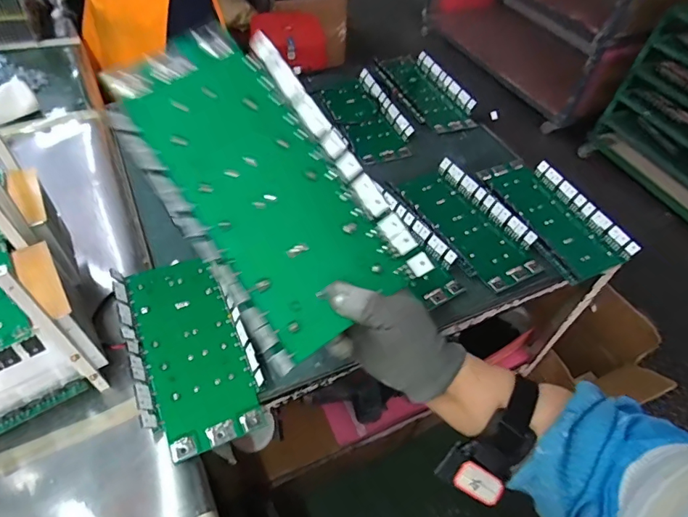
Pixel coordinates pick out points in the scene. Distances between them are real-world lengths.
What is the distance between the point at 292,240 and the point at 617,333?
4.004 feet

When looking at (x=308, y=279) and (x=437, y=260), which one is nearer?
(x=308, y=279)

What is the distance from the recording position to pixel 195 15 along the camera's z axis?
4.042 ft

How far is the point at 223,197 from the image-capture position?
38.6cm

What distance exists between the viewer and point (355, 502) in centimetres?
119.8

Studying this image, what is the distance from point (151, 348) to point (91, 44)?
111.6 centimetres

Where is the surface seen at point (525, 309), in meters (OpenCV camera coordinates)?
(0.431, 0.122, 1.087)

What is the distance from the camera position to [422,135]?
985mm

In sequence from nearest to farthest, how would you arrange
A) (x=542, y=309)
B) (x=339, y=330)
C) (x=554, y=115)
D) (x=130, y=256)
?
(x=339, y=330)
(x=130, y=256)
(x=542, y=309)
(x=554, y=115)

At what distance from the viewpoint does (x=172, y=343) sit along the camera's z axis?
619 millimetres

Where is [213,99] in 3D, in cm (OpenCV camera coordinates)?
(-11.4, -13.8, 39.7)

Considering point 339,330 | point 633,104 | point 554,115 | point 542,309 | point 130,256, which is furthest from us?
point 554,115

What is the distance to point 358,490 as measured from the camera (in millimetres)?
1216

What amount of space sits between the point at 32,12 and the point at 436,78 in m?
0.955

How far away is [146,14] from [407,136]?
2.425 feet

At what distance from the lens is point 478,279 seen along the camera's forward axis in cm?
72.8

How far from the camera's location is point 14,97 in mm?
876

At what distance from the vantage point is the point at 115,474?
1.735ft

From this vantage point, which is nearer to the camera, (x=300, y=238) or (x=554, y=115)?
(x=300, y=238)

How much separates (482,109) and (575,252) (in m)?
2.168

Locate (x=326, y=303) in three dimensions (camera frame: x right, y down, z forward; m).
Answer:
(-0.015, 0.037, 0.381)

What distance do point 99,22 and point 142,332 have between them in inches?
38.48

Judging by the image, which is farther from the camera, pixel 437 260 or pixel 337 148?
pixel 437 260
